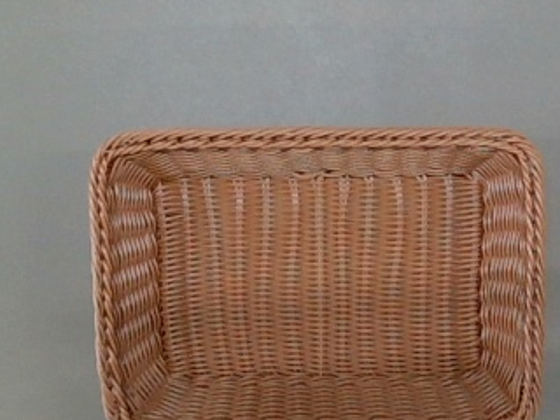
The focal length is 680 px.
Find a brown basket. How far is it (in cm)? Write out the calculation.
Pixel: (307, 284)
Endpoints: (95, 286), (543, 286)
Apparent size = 543 - 95 = 448 px
Physical size ~ 34.2 cm
Distance from the camera = focal length * physical size / apparent size = 680 * 34.2 / 448 = 51.9 cm
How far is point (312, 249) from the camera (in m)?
0.571
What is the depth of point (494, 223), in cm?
55.6
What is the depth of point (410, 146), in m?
0.510
